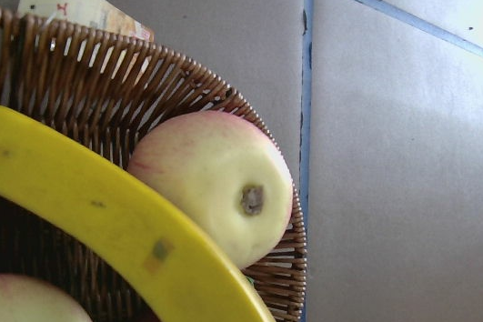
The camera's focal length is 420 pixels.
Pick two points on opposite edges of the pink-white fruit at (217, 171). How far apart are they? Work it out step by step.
True size ≈ 7.7 cm
Endpoints: (162, 123), (285, 229)
Size in pixels = √((285 - 162)² + (229 - 123)²) = 162 px
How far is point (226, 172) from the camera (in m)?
0.179
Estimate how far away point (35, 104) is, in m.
0.196
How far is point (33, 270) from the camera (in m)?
0.205
